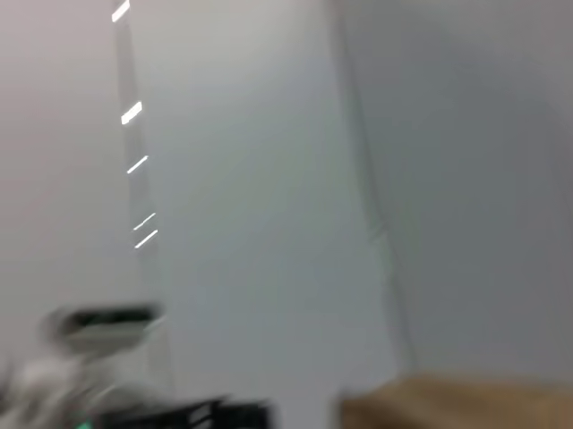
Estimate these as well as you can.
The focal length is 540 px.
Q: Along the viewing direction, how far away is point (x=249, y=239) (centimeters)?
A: 90.0
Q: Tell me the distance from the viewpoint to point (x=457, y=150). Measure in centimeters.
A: 75.9
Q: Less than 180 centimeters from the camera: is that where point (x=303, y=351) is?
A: Yes.
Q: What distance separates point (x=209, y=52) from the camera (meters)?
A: 0.937
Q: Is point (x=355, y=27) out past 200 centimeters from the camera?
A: No.
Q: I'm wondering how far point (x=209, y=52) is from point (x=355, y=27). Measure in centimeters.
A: 25.6
